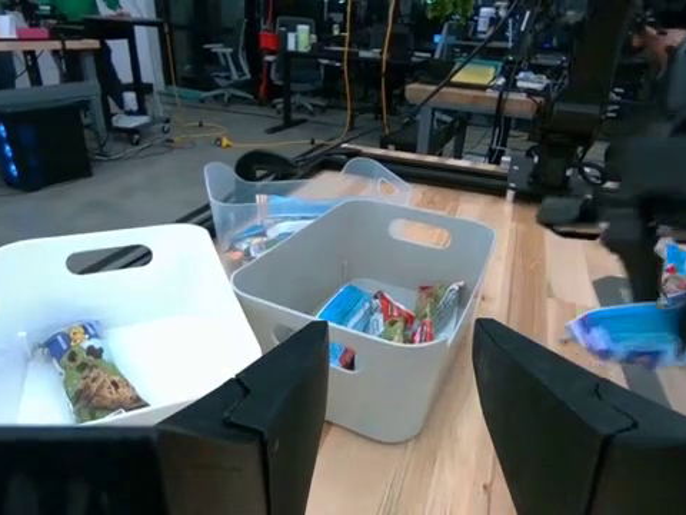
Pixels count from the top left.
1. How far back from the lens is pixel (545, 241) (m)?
0.567
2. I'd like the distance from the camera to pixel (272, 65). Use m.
5.072
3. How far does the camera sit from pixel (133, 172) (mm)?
3342
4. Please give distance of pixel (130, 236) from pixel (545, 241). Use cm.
46.4
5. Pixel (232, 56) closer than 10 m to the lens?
yes
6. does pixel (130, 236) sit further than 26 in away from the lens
no
